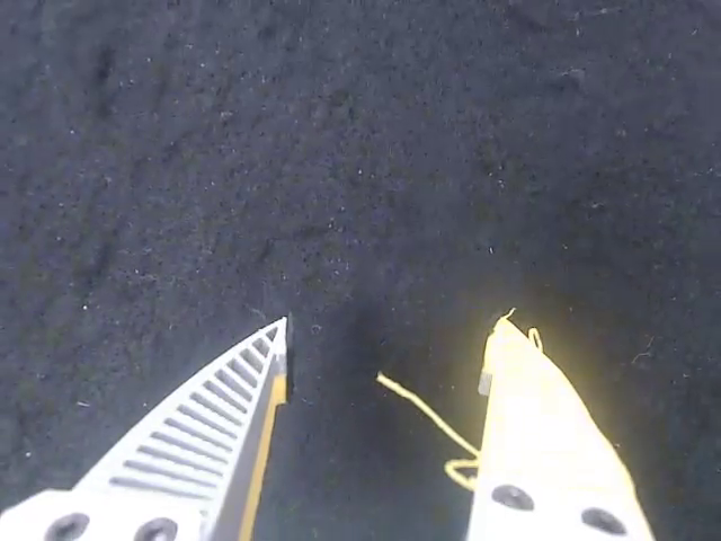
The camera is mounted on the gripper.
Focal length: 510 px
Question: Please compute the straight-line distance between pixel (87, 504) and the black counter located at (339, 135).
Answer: Around 12.5 cm.

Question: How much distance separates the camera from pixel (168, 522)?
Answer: Around 7.0 cm.

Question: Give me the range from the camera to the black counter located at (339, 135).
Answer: Around 16.6 cm.

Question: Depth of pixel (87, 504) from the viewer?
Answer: Around 7.2 cm.

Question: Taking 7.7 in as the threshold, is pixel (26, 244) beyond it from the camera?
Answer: No.

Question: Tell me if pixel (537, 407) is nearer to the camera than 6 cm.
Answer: No.

